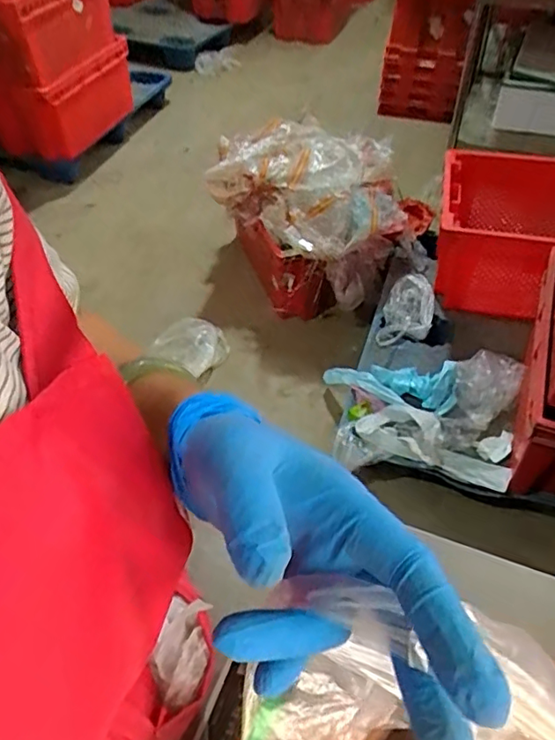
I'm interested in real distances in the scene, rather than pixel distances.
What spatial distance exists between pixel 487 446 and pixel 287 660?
4.297 ft

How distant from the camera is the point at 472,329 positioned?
1695mm

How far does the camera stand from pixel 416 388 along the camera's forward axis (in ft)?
4.723

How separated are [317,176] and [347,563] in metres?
1.609

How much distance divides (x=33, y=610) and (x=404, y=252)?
167.9 cm

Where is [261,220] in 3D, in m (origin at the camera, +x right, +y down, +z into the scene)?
(-0.047, -0.430, 1.611)

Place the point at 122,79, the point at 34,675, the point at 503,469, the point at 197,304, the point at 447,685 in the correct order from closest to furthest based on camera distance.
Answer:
1. the point at 447,685
2. the point at 34,675
3. the point at 503,469
4. the point at 197,304
5. the point at 122,79

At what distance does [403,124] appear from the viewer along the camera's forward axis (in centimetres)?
218.8

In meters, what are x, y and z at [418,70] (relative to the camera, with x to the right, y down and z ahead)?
(0.578, -1.233, 2.299)

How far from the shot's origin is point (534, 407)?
3.845ft

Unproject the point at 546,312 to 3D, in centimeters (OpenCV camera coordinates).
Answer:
(68.3, -14.7, 142.0)

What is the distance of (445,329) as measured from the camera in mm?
1744

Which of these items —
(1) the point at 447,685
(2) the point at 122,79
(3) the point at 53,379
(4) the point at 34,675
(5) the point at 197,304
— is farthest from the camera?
(2) the point at 122,79

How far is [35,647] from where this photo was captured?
0.648 feet

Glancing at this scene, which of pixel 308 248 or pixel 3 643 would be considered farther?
pixel 308 248

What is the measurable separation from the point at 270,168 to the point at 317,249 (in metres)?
0.270

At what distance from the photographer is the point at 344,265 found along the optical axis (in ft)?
5.139

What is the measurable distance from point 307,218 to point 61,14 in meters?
1.495

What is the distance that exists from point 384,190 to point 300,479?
1.537m

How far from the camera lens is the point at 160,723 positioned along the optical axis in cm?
35.2

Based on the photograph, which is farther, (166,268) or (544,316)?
(166,268)

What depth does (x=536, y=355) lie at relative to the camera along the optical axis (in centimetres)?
121.7

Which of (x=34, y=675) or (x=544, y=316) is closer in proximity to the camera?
(x=34, y=675)
